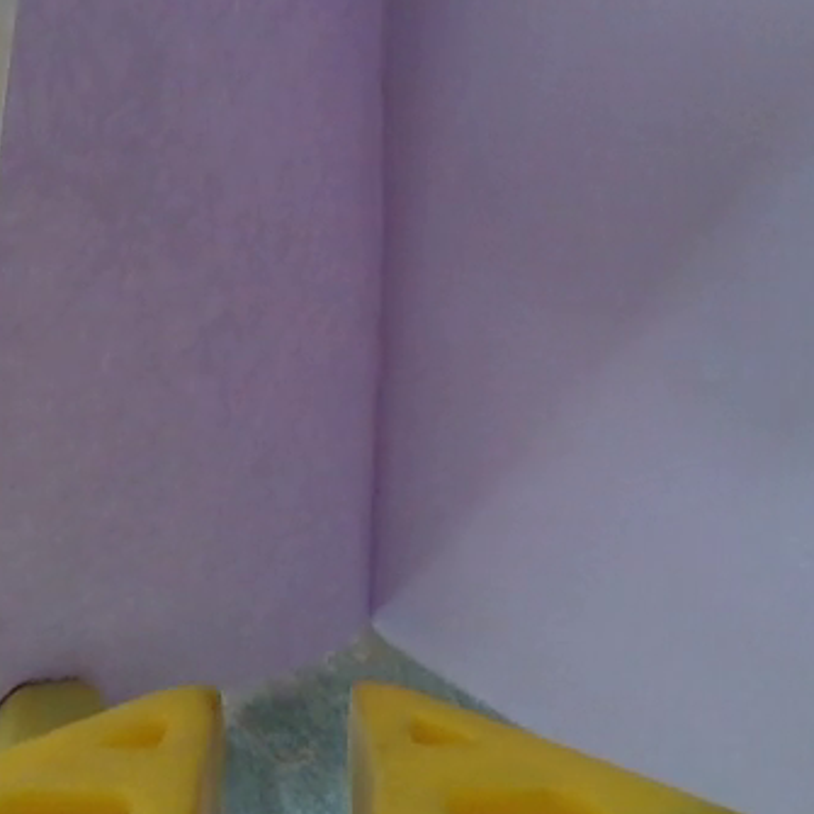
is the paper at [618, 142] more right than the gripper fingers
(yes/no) yes
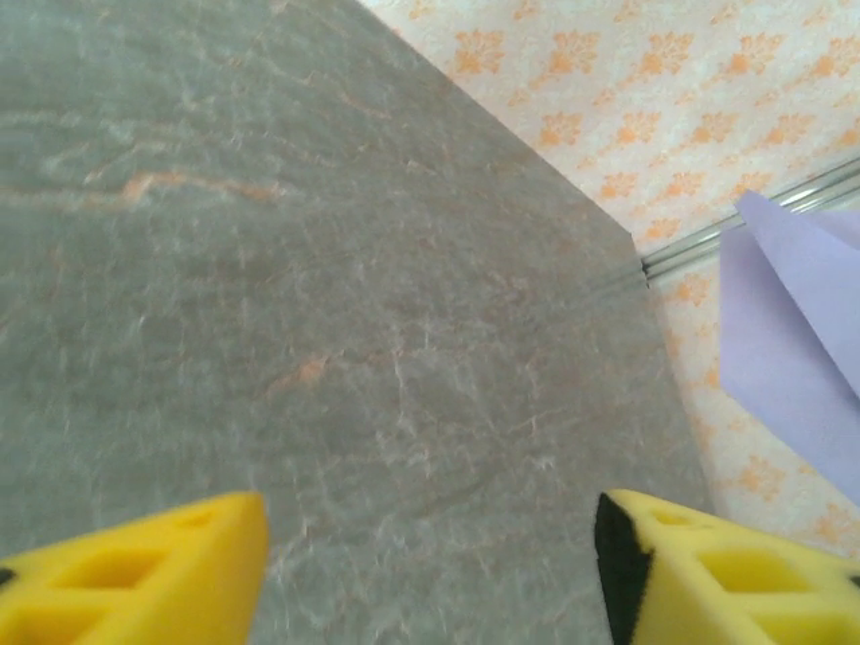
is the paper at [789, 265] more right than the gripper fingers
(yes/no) yes
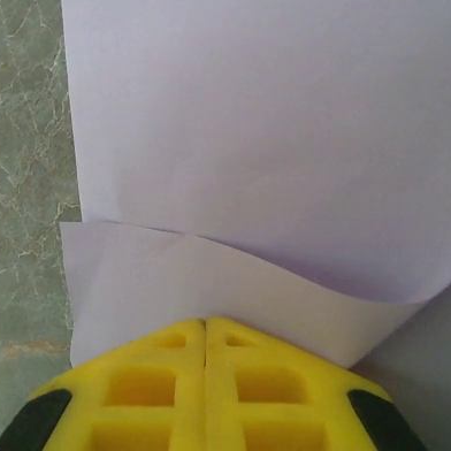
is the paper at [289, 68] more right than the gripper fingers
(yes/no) yes
